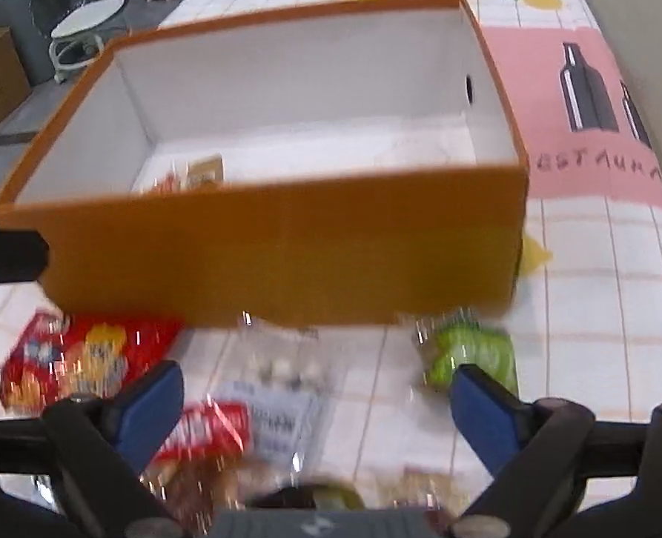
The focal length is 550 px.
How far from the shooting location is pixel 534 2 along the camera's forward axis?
0.606 meters

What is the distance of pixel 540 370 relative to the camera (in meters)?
0.296

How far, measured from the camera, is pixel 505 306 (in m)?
0.313

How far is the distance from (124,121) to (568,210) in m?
0.366

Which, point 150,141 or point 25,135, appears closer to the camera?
point 150,141

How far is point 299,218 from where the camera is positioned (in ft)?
0.874

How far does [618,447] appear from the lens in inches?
3.22

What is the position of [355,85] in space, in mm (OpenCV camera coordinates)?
(20, -151, 441)

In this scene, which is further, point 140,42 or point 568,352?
point 140,42

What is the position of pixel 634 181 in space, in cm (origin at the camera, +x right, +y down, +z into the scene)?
(23.3, -6.4, 37.8)

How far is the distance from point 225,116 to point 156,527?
1.480ft

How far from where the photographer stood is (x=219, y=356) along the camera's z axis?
33.5cm

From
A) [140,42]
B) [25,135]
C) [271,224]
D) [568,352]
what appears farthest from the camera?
[25,135]

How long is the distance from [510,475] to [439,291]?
23.4 centimetres

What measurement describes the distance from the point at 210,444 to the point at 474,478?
133mm

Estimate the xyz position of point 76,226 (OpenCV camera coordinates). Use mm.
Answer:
(-138, -22, 280)

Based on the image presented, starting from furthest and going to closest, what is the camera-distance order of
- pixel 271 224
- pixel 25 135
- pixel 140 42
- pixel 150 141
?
pixel 25 135, pixel 150 141, pixel 140 42, pixel 271 224

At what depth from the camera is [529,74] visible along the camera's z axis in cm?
49.8

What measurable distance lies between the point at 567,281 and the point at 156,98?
36.6cm

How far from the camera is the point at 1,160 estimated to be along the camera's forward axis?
1345mm

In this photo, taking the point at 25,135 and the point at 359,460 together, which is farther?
the point at 25,135

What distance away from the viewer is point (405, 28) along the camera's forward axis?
400 mm

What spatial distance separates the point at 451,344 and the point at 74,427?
210mm
